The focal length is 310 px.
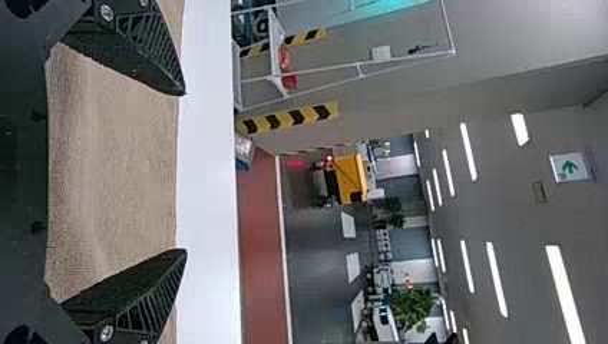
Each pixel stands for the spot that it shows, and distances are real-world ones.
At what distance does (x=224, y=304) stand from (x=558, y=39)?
2398mm

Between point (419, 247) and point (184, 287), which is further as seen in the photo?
point (419, 247)

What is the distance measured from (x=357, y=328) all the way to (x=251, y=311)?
4933 millimetres

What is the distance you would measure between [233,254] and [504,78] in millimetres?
2125

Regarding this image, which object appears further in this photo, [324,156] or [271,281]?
[324,156]

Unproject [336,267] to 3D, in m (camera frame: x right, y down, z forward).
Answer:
(0.480, 1.687, 5.425)

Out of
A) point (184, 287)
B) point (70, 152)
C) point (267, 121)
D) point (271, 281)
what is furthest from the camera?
point (271, 281)

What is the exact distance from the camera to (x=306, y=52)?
7.808ft

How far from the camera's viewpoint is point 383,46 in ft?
7.241

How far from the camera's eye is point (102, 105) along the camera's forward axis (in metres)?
0.301

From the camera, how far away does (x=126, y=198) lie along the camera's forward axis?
0.320 m

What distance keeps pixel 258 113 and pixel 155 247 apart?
2.081 metres

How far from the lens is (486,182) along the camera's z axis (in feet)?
17.710

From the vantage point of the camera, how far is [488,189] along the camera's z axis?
17.499 ft

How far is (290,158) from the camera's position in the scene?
3.904 m

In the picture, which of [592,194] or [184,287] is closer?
[184,287]

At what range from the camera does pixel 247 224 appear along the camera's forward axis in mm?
2545

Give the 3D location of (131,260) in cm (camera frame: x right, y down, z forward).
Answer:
(-18.1, 9.2, 31.6)

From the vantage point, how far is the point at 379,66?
2.185 metres

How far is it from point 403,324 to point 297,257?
5792 millimetres

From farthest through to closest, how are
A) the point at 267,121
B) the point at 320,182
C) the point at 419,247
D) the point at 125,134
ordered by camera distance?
the point at 419,247 > the point at 320,182 > the point at 267,121 > the point at 125,134

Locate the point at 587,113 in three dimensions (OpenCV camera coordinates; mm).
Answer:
(2245, -458, 2488)

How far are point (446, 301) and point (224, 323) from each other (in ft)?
40.503
